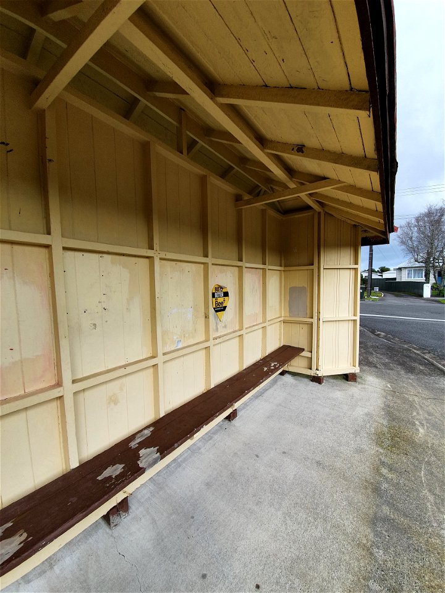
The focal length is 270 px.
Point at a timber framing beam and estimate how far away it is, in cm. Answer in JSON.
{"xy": [199, 91], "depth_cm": 229.6}
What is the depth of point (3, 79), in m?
2.23
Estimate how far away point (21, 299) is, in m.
2.32
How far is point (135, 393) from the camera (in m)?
3.00
